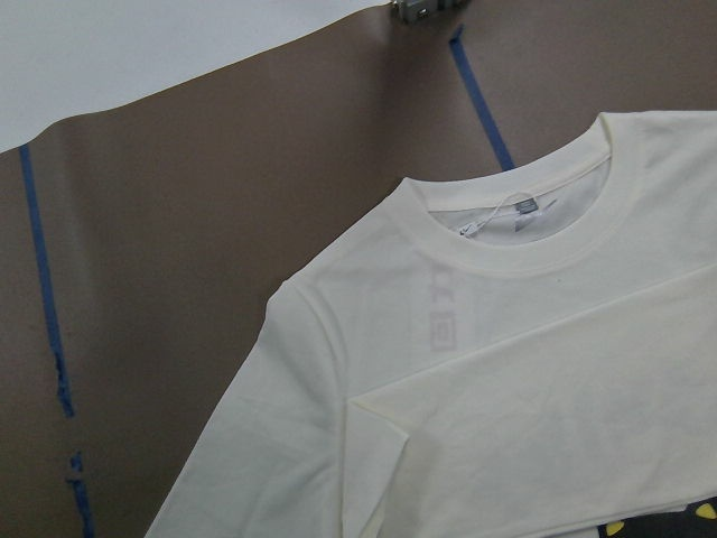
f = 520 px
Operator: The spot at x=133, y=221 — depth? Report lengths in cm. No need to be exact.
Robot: Estimated at 45cm.
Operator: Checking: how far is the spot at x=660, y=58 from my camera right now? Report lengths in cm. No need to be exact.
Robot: Its depth is about 43cm.
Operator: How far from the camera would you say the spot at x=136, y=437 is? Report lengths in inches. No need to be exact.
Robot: Roughly 16in.
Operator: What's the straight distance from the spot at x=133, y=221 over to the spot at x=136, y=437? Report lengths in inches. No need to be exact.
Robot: 7in or so.
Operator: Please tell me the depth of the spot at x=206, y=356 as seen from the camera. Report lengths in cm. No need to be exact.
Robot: Approximately 41cm.
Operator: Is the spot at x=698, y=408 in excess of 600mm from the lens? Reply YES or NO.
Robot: NO
